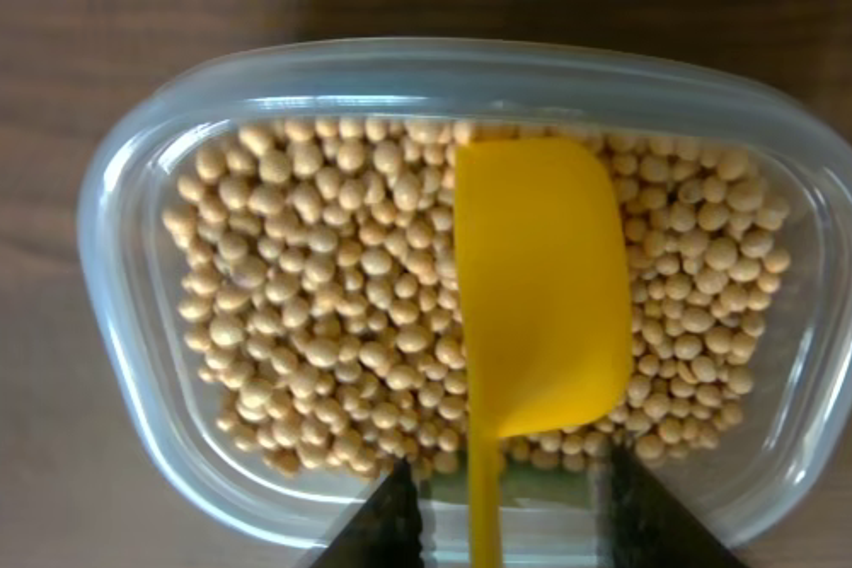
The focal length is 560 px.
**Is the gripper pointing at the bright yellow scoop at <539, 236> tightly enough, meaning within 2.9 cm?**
No.

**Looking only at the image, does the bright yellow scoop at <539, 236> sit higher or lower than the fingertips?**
In the image, the bright yellow scoop at <539, 236> appears higher than the fingertips.

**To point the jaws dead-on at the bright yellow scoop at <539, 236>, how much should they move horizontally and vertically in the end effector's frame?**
Move the gripper 0.008 m right and 0.039 m up.

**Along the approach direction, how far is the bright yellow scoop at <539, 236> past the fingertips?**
Around 0.030 m to go.

